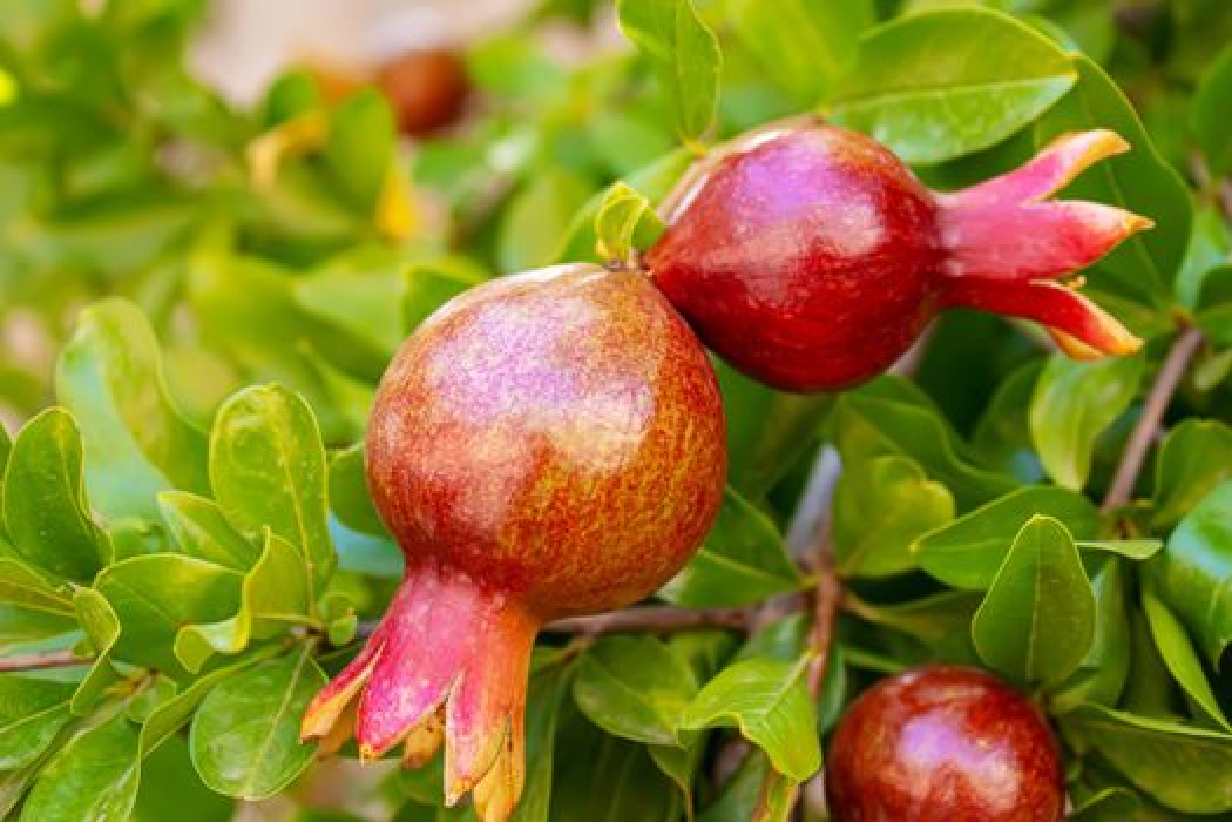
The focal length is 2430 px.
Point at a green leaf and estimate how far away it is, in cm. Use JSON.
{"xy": [1125, 186], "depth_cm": 40.3}
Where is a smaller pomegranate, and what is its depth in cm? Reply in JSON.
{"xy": [876, 254], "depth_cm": 35.7}
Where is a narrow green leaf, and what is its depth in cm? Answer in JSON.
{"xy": [951, 83], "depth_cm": 40.7}
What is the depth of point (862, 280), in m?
0.357
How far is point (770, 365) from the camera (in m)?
0.364
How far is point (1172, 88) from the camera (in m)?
0.511
